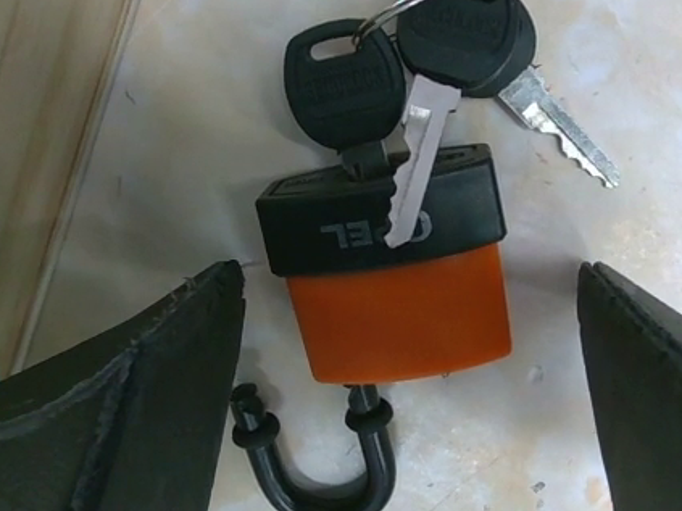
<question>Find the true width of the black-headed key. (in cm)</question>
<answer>2.2 cm</answer>
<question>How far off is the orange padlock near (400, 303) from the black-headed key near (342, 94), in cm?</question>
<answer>4.1 cm</answer>
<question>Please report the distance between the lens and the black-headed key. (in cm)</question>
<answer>13.0 cm</answer>
